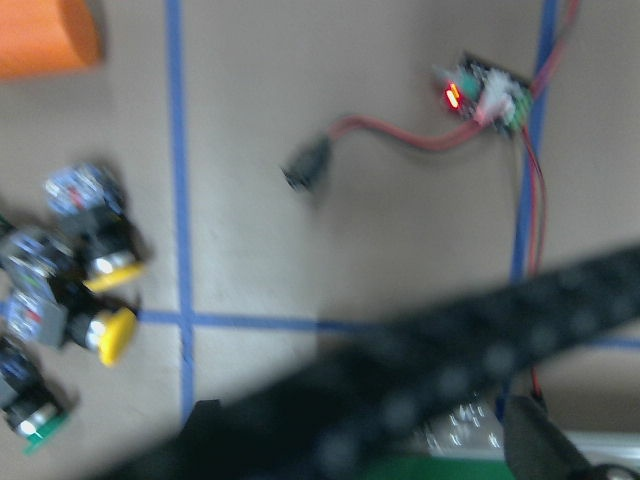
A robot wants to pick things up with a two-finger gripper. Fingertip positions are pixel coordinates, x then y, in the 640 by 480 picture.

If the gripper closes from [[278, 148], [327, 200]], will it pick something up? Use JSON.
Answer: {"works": true}

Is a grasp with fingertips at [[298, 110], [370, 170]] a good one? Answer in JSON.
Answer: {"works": false, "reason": "misses"}

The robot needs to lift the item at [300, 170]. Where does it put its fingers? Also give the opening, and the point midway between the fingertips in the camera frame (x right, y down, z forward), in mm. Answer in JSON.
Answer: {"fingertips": [[255, 178], [357, 158]], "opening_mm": 71, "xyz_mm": [-11, -50, 316]}

